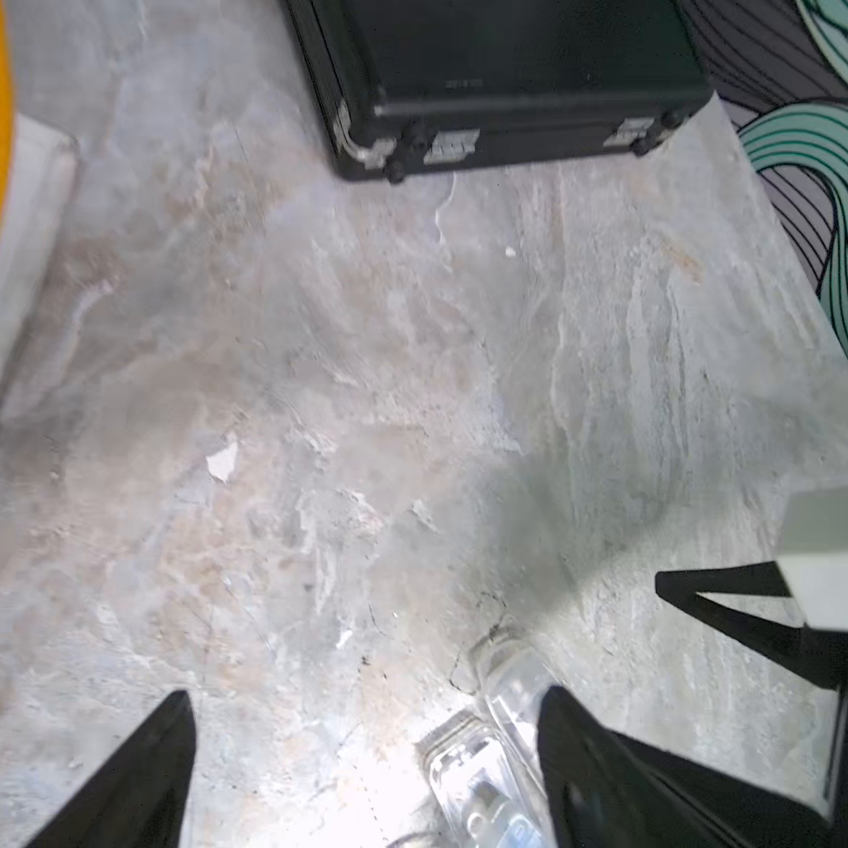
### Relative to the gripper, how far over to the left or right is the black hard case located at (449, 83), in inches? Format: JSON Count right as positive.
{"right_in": 1.9}

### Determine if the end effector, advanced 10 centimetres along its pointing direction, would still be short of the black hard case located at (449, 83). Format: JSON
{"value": true}

